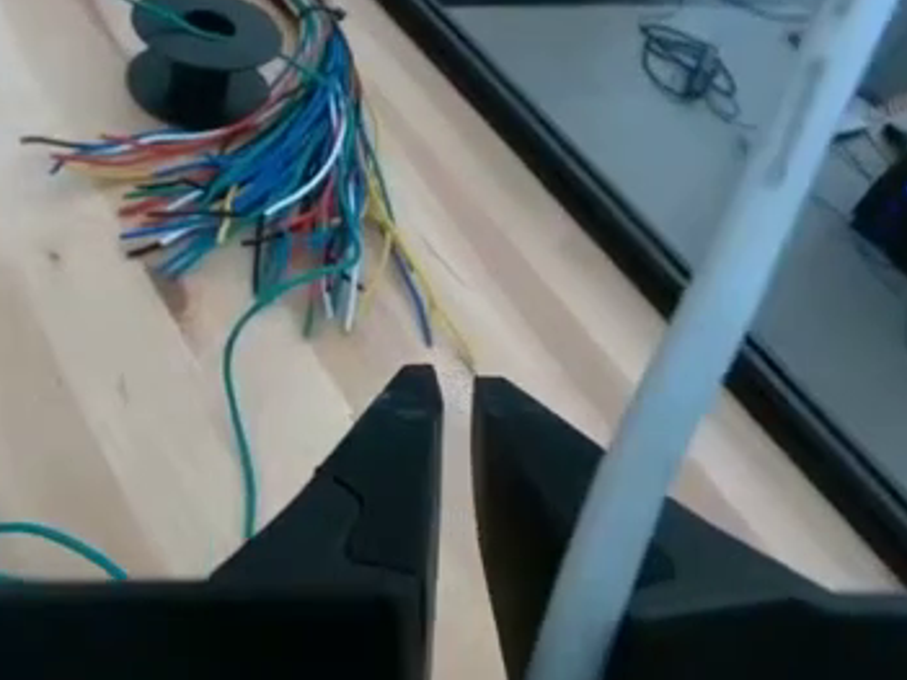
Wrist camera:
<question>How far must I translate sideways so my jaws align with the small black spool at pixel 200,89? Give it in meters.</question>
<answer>0.092 meters left.</answer>
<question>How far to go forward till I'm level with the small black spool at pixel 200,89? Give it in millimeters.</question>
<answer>About 281 millimeters.</answer>
